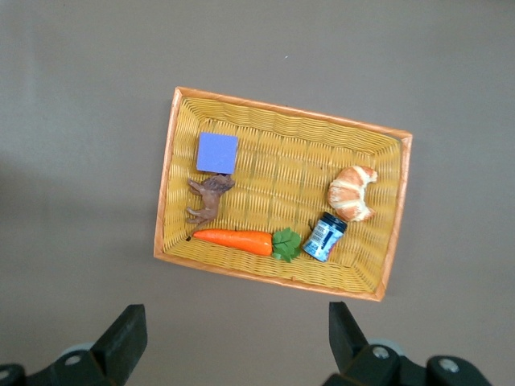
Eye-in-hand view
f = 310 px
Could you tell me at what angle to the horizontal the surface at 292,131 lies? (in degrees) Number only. 66
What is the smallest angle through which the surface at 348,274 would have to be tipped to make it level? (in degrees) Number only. 59
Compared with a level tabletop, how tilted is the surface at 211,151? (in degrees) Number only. 3
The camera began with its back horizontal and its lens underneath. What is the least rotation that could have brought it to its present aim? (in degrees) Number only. 2
